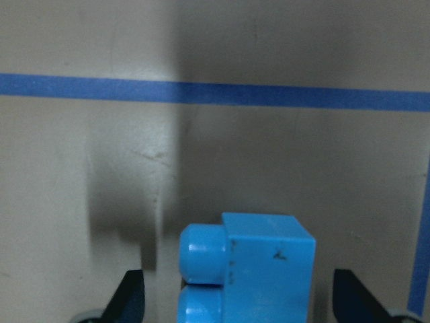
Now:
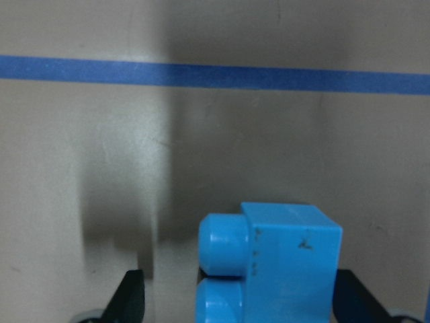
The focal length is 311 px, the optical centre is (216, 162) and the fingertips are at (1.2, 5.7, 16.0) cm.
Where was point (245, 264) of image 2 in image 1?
[223, 273]
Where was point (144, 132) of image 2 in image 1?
[127, 145]
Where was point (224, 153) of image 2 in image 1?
[205, 166]
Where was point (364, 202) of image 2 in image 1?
[342, 213]
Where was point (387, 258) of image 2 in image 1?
[366, 266]
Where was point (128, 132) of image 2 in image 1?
[112, 145]
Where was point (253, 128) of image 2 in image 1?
[232, 142]
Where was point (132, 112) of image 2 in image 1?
[115, 126]
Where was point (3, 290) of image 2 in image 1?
out of view
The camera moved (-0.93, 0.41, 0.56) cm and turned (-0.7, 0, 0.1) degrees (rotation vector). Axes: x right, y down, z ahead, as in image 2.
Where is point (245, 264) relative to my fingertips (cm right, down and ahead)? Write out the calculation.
Same point in image 1: (223, 273)
Lens distortion: small
With the camera's turn undone = (223, 273) rotated by (0.7, 0, -0.1) degrees = (223, 269)
Disparity in x = 223 − 245 = -22 px
Pixels from centre = 223 − 216 = 7 px
Depth = (focal length × move right − pixels from centre × move ahead) / disparity = (311 × (-0.93) − 7 × 0.56) / (-22) = (-289.23 − 3.92) / (-22) = -293.15 / (-22) = 13.3 cm
Right of the camera = (x − centre x) × depth / focal length = (245 − 216) × 13.3 / 311 = 1.2 cm
Down from the camera = (y − centre y) × depth / focal length = (264 − 162) × 13.3 / 311 = 4.4 cm
Offset = (right, down, depth) − fingertips = (1.2, 4.4, 13.3) − (1.2, 5.7, 16.0) = (0.0, -1.3, -2.7) cm
Would the fingertips close on that exact spot? maybe
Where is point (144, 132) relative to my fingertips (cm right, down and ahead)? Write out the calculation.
Same point in image 1: (127, 145)
Lens distortion: small
With the camera's turn undone = (127, 145) rotated by (0.7, 0, -0.1) degrees = (127, 141)
Disparity in x = 127 − 144 = -17 px
Pixels from centre = 127 − 216 = -89 px
Depth = (focal length × move right − pixels from centre × move ahead) / disparity = (311 × (-0.93) − (-89) × 0.56) / (-17) = (-289.23 − (-49.84)) / (-17) = -239.39 / (-17) = 14.1 cm
Right of the camera = (x − centre x) × depth / focal length = (144 − 216) × 14.1 / 311 = -3.3 cm
Down from the camera = (y − centre y) × depth / focal length = (132 − 162) × 14.1 / 311 = -1.4 cm
Offset = (right, down, depth) − fingertips = (-3.3, -1.4, 14.1) − (1.2, 5.7, 16.0) = (-4.5, -7.1, -1.9) cm
Would the fingertips close on that exact spot? no
